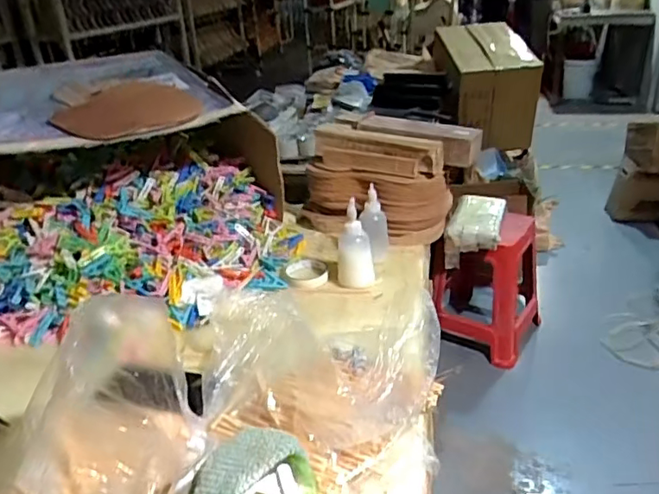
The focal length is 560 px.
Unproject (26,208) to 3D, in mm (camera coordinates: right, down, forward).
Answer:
(-569, -72, 1080)

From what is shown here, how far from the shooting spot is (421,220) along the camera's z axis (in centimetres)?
115.0

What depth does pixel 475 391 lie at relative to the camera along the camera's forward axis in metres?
1.884

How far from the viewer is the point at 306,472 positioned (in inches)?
22.49

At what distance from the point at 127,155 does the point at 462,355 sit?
1418 millimetres

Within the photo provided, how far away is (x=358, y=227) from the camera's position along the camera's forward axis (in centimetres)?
99.0

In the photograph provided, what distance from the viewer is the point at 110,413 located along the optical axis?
0.651 m

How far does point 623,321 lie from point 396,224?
4.713ft

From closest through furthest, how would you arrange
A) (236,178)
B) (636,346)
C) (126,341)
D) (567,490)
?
1. (126,341)
2. (236,178)
3. (567,490)
4. (636,346)

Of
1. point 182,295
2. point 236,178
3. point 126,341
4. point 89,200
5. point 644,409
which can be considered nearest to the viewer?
point 126,341

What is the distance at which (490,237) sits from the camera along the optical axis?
1.819 m

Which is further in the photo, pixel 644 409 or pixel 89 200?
pixel 644 409

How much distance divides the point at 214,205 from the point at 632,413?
4.805 ft

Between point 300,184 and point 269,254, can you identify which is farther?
point 300,184

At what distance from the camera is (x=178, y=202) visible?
1176mm

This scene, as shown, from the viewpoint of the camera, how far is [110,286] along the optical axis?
100.7 cm

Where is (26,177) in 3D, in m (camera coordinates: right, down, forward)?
(-0.608, -0.140, 1.153)

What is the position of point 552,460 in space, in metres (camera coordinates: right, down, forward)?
(0.658, 0.631, 1.623)

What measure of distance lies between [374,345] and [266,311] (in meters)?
0.159

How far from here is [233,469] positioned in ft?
1.746

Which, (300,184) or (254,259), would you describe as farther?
(300,184)

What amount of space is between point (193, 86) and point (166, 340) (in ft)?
2.049

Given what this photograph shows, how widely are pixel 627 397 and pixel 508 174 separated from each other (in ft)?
4.216
